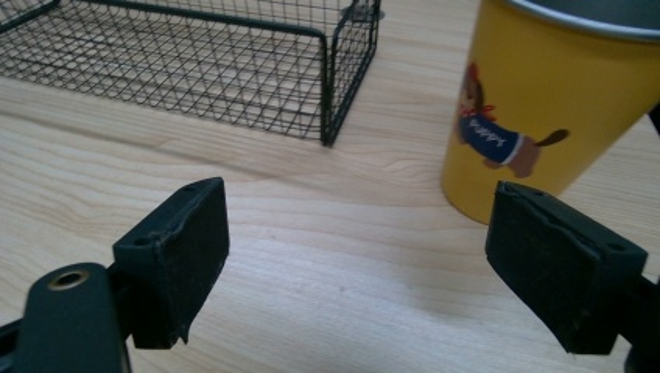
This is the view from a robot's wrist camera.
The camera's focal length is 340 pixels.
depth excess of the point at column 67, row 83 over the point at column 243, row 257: 10.5 centimetres
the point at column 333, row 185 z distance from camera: 20.5 centimetres
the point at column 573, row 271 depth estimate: 6.7 centimetres
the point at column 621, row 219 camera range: 19.0 centimetres
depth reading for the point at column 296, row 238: 18.0 centimetres
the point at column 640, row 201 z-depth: 19.9 centimetres
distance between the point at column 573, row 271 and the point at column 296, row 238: 13.2 centimetres
